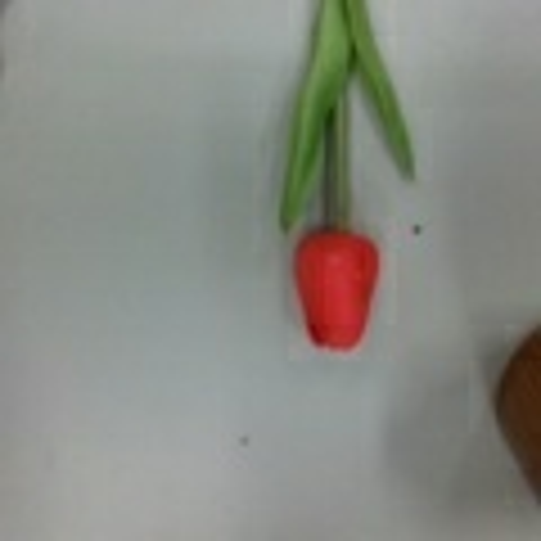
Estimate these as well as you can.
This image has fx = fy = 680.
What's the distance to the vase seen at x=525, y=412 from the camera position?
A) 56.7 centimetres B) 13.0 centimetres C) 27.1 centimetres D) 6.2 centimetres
C
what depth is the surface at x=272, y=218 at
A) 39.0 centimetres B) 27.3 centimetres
B
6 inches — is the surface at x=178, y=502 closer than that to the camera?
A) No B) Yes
A
